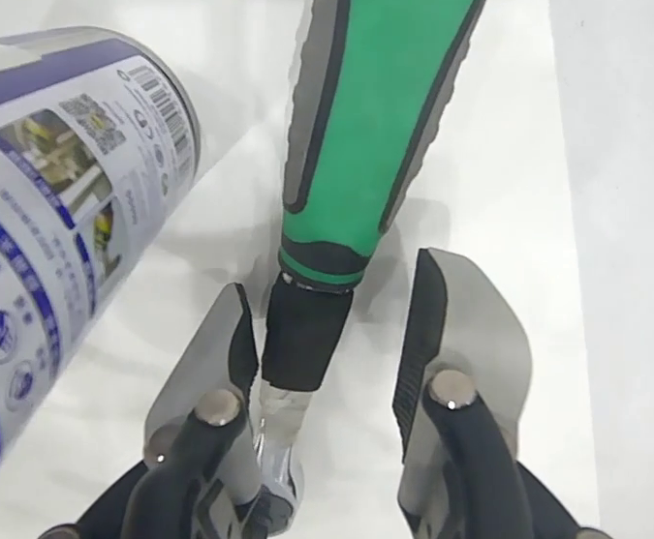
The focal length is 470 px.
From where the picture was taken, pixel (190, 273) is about 133mm away.
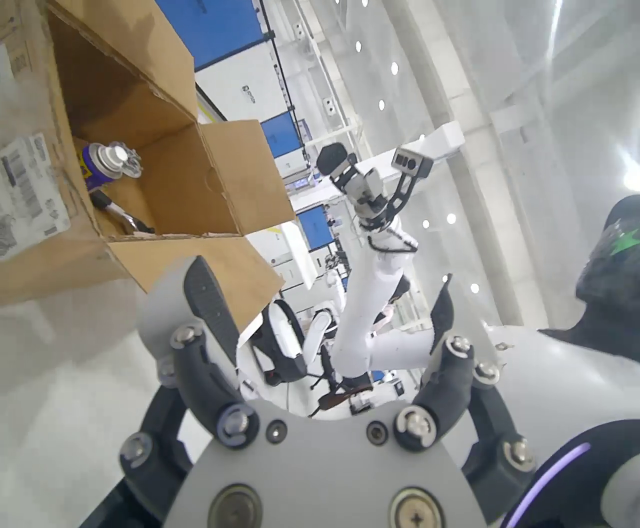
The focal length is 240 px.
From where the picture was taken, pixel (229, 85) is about 2829mm away.
